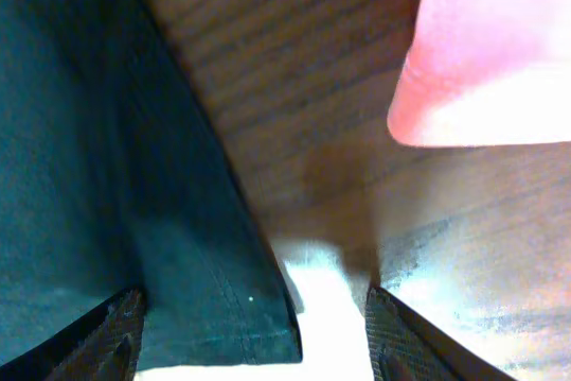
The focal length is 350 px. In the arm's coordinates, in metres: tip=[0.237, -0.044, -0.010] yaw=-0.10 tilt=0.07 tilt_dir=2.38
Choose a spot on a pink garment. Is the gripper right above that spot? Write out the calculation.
Pink garment: pixel (496, 87)
Spot straight below the gripper: (254, 305)
Offset right in the image ≈ 0.042 m
Offset up in the image ≈ 0.063 m
Image right, in the arm's axes = (cos(yaw), sin(yaw)) = (cos(-0.10), sin(-0.10)) = (0.995, -0.100)
Image up, in the arm's axes = (-sin(yaw), cos(yaw)) = (0.100, 0.995)
Move = offset right × image right + offset up × image up = 0.042 × (0.995, -0.100) + 0.063 × (0.100, 0.995) = (0.048, 0.058) m
Goal = tip + move = (0.237, -0.044) + (0.048, 0.058) = (0.285, 0.014) m
Distance to move = √(0.048² + 0.058²) = 0.075 m
Lined up (within 0.02 m)? 0.075 ≥ 0.02, so no
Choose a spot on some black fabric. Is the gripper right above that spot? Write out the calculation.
Black fabric: pixel (82, 205)
Spot straight below the gripper: (254, 305)
Offset right in the image ≈ -0.045 m
Offset up in the image ≈ 0.030 m
Image right, in the arm's axes = (cos(yaw), sin(yaw)) = (cos(-0.10), sin(-0.10)) = (0.995, -0.100)
Image up, in the arm's axes = (-sin(yaw), cos(yaw)) = (0.100, 0.995)
Move = offset right × image right + offset up × image up = -0.045 × (0.995, -0.100) + 0.030 × (0.100, 0.995) = (-0.042, 0.034) m
Goal = tip + move = (0.237, -0.044) + (-0.042, 0.034) = (0.195, -0.010) m
Distance to move = √((-0.042)² + 0.034²) = 0.054 m
Lined up (within 0.02 m)? 0.054 ≥ 0.02, so no
